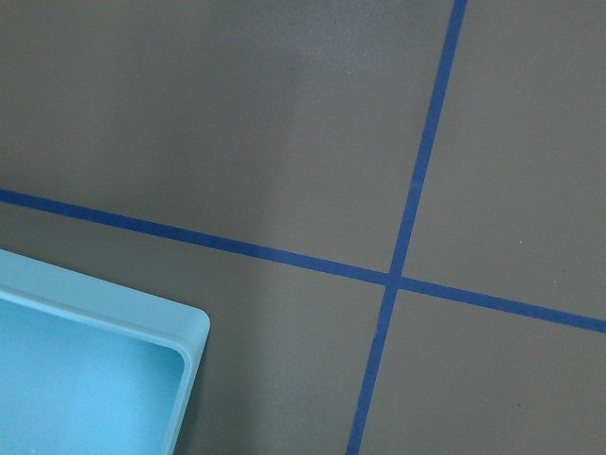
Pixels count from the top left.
> i need the depth for the surface at column 262, row 95
Use cm. Round it. Digits only.
35
> Using depth, how far is the surface at column 397, row 243 from the surface at column 262, row 95 in cm? Round it. Digits only.
16
> Now find how far the surface at column 533, row 221 is from the surface at column 33, row 158. Use cm. Round it. Digits only.
41
